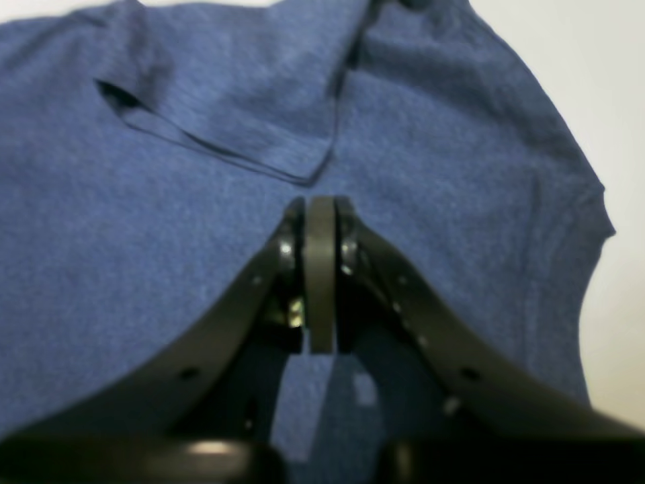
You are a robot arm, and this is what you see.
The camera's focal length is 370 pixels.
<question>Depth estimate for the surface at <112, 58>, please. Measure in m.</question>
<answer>approx. 0.236 metres</answer>
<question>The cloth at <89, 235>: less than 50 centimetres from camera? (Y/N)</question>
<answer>Y</answer>
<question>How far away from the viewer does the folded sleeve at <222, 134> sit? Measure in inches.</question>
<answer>approx. 8.9 inches</answer>
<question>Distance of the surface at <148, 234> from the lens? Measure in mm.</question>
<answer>approx. 228 millimetres</answer>
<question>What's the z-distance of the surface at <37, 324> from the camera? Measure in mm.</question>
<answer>approx. 227 millimetres</answer>
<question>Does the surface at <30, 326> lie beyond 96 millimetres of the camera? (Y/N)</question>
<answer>Y</answer>
